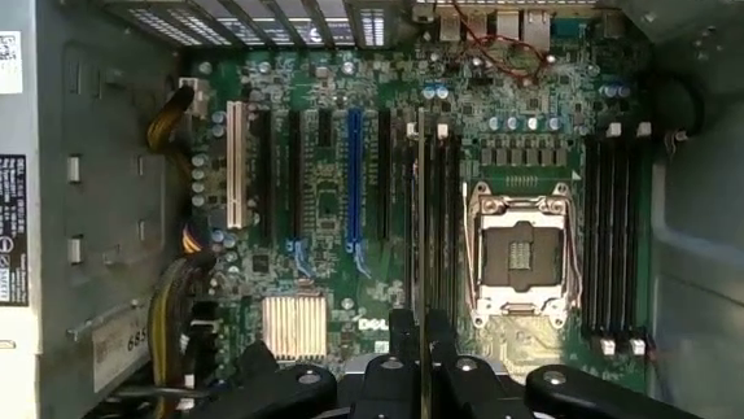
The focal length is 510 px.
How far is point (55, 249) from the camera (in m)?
0.22
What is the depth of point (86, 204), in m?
0.25
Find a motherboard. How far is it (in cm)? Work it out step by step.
Location: (368, 183)
Edge pixels: (192, 204), (647, 204)
Apparent size = 647 - 192 = 455 px
True size: about 31.7 cm
Depth = focal length * true size / apparent size = 510 * 31.7 / 455 = 35.5 cm
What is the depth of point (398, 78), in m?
0.36
